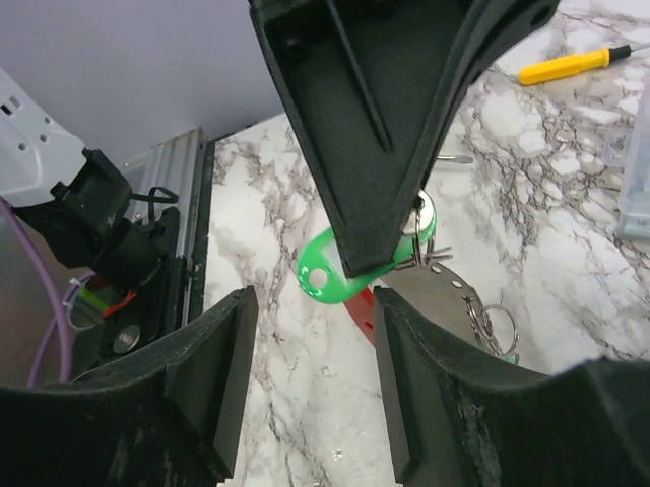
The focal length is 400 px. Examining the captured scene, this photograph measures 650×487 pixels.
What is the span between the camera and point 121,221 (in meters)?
0.403

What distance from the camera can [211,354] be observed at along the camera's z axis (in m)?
0.096

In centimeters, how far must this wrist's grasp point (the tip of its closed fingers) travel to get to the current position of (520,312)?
19.4

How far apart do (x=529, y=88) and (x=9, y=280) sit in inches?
28.07

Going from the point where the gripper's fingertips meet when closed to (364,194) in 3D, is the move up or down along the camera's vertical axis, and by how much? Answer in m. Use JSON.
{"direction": "up", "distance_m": 0.035}

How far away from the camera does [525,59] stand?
0.461 m

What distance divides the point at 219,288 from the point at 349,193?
31.3cm

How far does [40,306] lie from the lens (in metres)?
0.488

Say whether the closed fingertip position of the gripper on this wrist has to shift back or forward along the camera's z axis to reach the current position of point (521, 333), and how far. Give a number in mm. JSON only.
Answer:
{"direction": "forward", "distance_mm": 121}

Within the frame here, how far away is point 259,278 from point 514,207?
0.241 meters

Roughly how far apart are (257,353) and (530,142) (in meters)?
0.319

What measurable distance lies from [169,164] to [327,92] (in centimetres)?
55.0

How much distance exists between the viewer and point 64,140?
1.099ft

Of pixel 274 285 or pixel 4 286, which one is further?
pixel 4 286

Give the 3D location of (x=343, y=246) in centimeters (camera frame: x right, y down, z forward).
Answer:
(0.5, 0.0, 11.6)

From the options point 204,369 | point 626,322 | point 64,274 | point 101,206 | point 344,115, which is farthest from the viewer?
point 64,274

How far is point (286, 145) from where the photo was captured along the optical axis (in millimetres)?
524

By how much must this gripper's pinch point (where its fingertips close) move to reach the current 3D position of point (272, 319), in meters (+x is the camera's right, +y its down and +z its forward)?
(-0.043, 0.045, 0.204)

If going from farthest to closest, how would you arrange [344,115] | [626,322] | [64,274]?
[64,274] > [626,322] > [344,115]

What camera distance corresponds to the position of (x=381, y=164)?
116 millimetres

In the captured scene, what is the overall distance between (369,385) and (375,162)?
8.27 inches

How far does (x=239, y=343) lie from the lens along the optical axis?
123 mm

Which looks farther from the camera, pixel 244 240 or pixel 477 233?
pixel 244 240

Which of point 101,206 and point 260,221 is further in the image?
point 260,221

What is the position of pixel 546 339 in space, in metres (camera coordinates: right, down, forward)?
(0.145, 0.062, 0.262)

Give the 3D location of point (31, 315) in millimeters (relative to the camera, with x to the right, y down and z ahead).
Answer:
(-364, 84, 483)

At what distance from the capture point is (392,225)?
0.373ft
